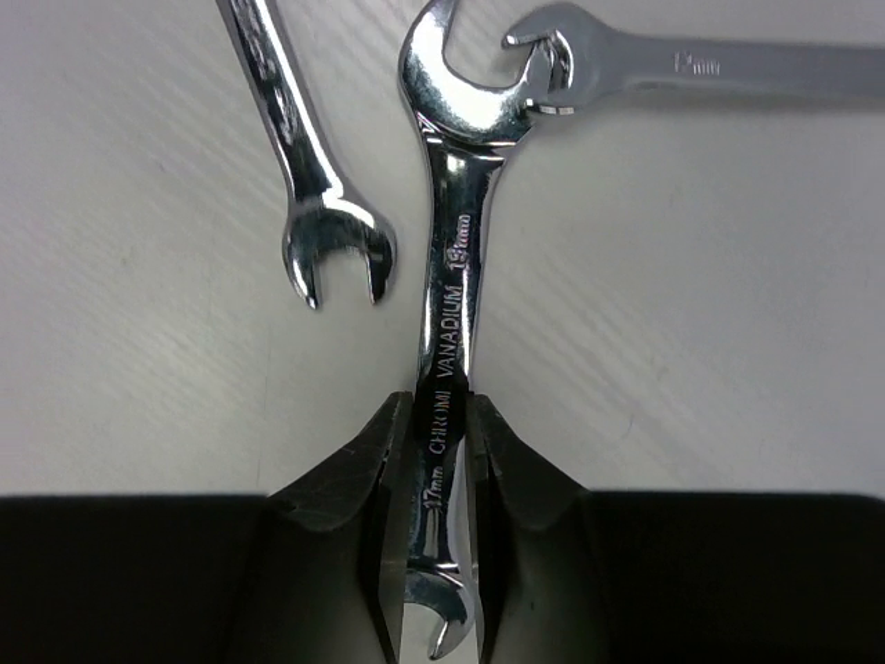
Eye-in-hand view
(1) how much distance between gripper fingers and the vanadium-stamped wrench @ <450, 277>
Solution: 37 millimetres
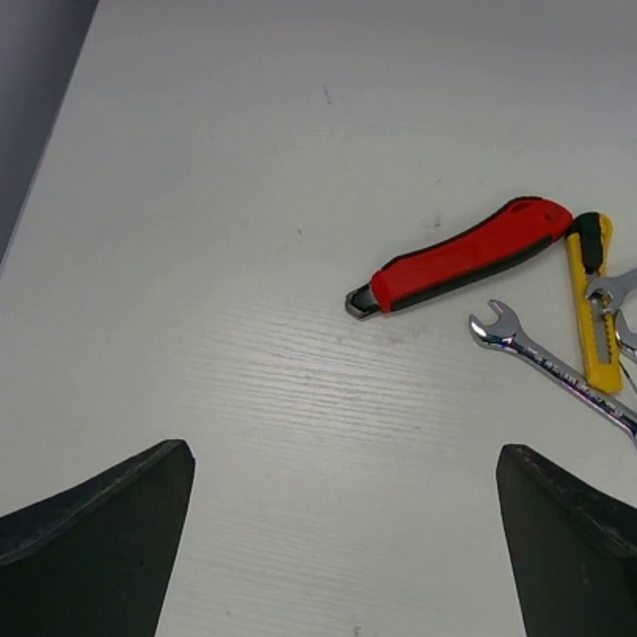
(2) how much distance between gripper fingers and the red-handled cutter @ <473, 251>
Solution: 279 millimetres
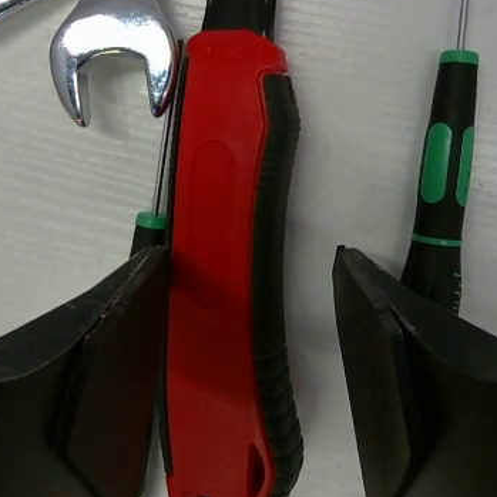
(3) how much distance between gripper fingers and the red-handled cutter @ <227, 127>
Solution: 35 millimetres
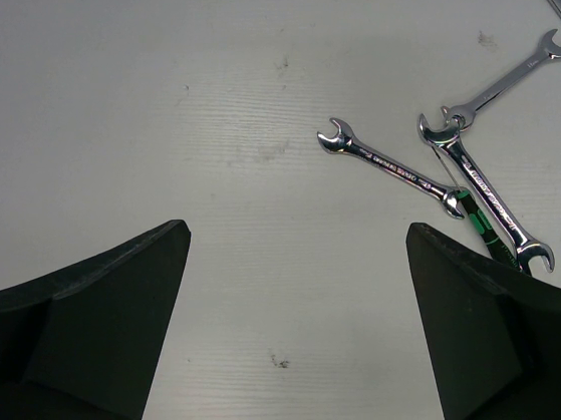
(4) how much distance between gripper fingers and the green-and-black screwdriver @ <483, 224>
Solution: 253 millimetres
